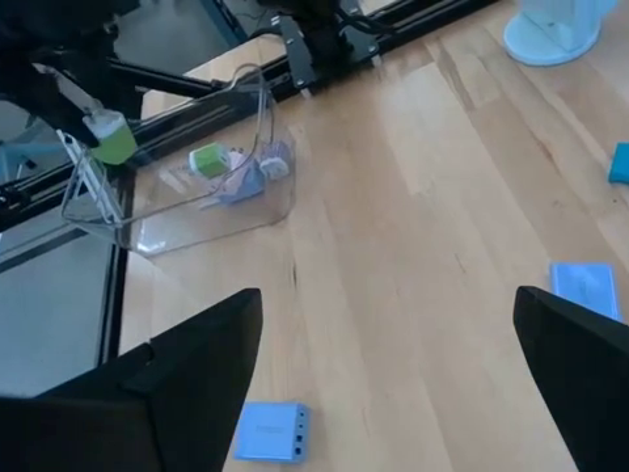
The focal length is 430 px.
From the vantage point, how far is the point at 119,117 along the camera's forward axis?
0.408 m

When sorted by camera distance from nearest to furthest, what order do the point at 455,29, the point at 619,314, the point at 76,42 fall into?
1. the point at 619,314
2. the point at 76,42
3. the point at 455,29

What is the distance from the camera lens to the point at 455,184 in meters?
0.435

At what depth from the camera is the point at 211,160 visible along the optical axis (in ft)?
1.598

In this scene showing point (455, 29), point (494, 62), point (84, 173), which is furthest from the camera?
point (84, 173)

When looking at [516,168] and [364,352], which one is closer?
[364,352]

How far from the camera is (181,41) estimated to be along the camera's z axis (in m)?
2.206

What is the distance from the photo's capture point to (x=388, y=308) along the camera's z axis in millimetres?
399

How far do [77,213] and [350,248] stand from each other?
16.12 inches

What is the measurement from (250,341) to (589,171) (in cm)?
40.3

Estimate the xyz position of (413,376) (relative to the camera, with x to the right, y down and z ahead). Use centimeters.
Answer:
(8.5, 12.1, 35.8)

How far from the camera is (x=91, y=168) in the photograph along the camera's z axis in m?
0.607

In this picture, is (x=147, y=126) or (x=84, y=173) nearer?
(x=84, y=173)

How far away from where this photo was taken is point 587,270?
1.034 feet

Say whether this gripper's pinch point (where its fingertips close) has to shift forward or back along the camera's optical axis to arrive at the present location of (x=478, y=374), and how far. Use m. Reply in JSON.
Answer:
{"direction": "forward", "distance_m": 0.229}

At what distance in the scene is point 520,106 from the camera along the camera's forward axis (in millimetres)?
447

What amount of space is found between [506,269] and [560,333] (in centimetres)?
31.2

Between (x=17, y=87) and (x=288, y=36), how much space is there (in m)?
0.416

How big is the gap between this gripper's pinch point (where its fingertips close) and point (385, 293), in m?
0.306

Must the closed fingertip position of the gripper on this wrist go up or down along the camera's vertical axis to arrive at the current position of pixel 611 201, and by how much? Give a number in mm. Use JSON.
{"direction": "up", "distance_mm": 49}

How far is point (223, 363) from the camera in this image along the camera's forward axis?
8.4 cm

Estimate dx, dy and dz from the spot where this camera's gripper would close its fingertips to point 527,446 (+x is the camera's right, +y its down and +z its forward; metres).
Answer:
(0.136, 0.137, 0.191)

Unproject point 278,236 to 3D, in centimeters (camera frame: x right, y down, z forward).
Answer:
(-4.0, 0.1, 49.9)

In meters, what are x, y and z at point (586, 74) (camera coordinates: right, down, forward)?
(0.296, -0.176, 0.434)

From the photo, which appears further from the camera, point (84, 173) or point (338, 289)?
point (84, 173)

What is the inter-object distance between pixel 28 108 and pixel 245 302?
35.3cm

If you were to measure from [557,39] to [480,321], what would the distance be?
1.111 ft
